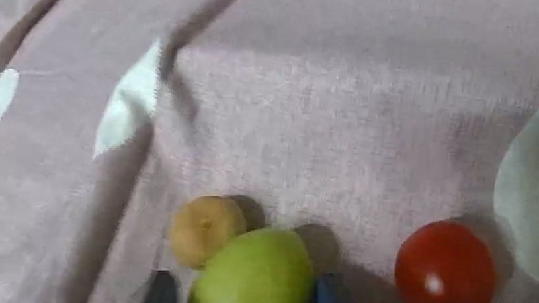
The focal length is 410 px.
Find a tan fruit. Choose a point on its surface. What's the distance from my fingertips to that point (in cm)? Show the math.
Where the fingertips would meet: at (254, 293), depth ≈ 12.9 cm
Tan fruit: at (202, 235), depth ≈ 13.1 cm
Forward = object depth - fingertip depth = 13.1 - 12.9 = 0.2 cm
Right of the fingertips ≈ -1.7 cm
Down from the fingertips ≈ -1.9 cm
Total distance = √(forward² + right² + down²) = √(0.2² + (-1.7)² + (-1.9)²) = 2.6 cm
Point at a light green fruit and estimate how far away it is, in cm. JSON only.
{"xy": [248, 298], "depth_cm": 10.6}
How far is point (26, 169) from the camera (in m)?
0.221
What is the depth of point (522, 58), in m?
0.129
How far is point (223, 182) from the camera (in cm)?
15.6
